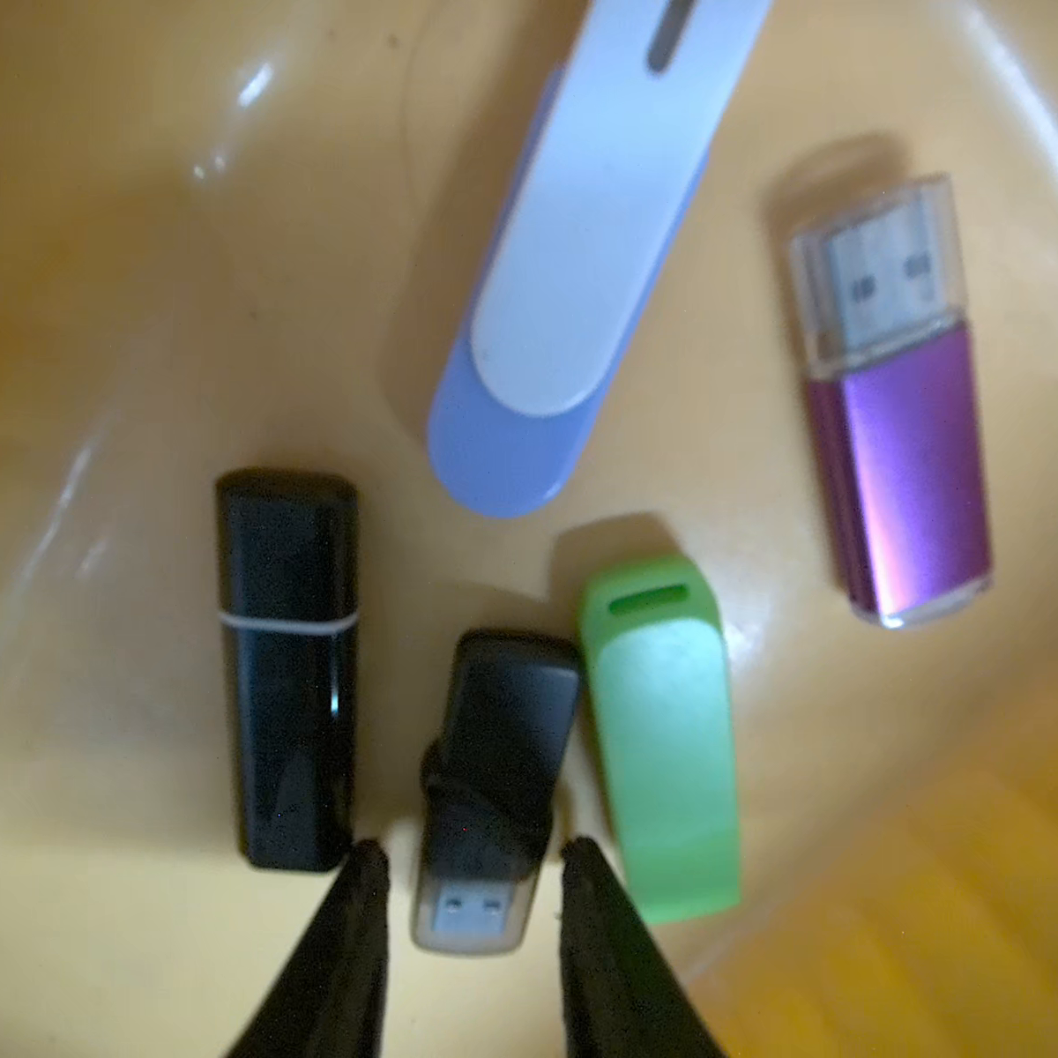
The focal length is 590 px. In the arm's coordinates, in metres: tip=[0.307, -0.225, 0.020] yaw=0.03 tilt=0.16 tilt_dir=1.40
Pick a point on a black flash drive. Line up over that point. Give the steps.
Black flash drive: at (285, 512)
Going straight down, the gripper lands at: (489, 866)
Error right in the image ≈ -0.025 m
Error up in the image ≈ 0.057 m
Image right, in the arm's axes = (cos(yaw), sin(yaw)) = (cos(0.03), sin(0.03)) = (1.000, 0.030)
Image up, in the arm's axes = (-sin(yaw), cos(yaw)) = (-0.030, 1.000)
Move = error right × image right + error up × image up = -0.025 × (1.000, 0.030) + 0.057 × (-0.030, 1.000) = (-0.027, 0.056) m
New position = tip + move = (0.307, -0.225) + (-0.027, 0.056) = (0.280, -0.169) m
Distance to move = √((-0.027)² + 0.056²) = 0.062 m
Lined up already (within 0.02 m)? 0.062 ≥ 0.02, so no
